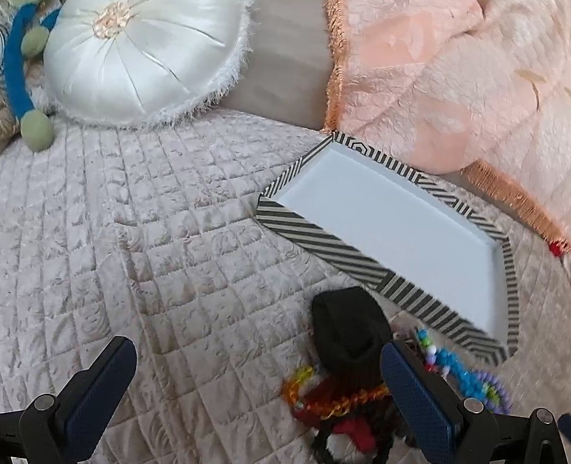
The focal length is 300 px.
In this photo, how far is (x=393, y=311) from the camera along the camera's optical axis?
0.278 m

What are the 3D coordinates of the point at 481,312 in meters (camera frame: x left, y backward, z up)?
(-0.246, -0.301, -0.091)

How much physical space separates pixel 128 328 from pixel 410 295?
25.2 centimetres

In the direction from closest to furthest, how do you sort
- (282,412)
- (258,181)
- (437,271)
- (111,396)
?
(111,396) < (282,412) < (437,271) < (258,181)

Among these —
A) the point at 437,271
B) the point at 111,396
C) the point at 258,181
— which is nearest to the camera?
the point at 111,396

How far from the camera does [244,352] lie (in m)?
0.214

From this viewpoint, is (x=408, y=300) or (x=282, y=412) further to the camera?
(x=408, y=300)

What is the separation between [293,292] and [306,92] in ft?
1.346

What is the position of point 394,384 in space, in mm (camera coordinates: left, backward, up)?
(-41, -92, -53)

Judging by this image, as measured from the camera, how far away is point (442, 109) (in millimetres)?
448

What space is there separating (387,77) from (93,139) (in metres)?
0.480

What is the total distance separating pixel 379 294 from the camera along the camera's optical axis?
0.287 meters

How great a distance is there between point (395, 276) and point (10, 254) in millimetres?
395

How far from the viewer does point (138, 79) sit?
14.17 inches

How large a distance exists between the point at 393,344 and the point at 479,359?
0.824ft

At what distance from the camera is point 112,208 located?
11.30 inches

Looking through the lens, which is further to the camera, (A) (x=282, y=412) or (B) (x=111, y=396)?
(A) (x=282, y=412)

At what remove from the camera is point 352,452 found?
0.172m

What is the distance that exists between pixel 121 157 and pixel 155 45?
180 millimetres

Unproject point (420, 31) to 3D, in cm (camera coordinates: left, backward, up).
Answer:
(-23.5, -38.5, 34.6)

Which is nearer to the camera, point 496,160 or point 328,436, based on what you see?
point 328,436

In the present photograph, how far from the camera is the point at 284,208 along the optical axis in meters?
0.289

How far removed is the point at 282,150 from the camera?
1.465ft
